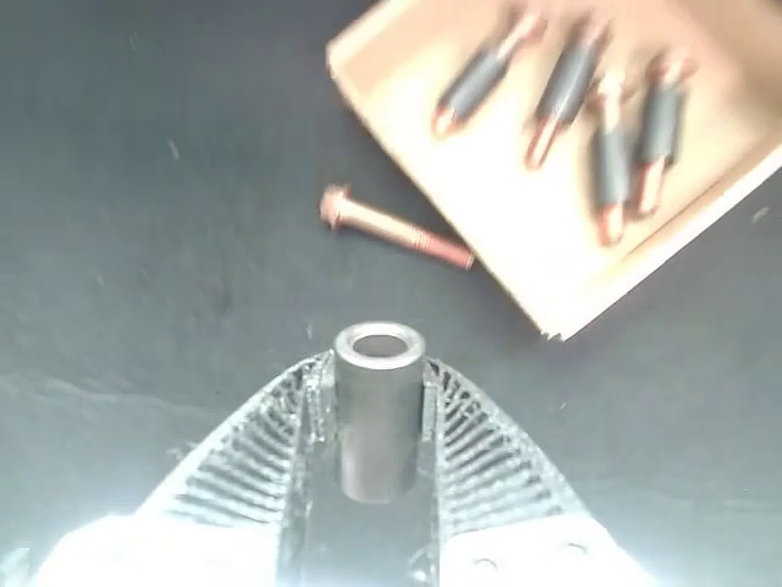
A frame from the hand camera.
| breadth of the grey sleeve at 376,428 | 1.9 centimetres |
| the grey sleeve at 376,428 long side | 4.3 centimetres |
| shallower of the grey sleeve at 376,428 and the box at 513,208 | the grey sleeve |
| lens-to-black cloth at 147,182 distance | 28.1 centimetres |
